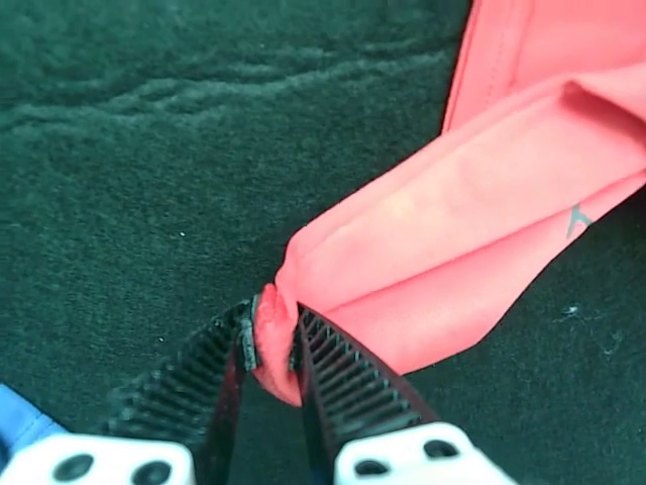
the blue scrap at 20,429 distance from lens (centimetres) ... 18.2
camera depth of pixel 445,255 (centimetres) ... 14.9
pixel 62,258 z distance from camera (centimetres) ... 16.3
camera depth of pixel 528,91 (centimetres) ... 14.2
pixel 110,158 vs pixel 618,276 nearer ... pixel 110,158
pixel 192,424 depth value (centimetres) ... 8.3
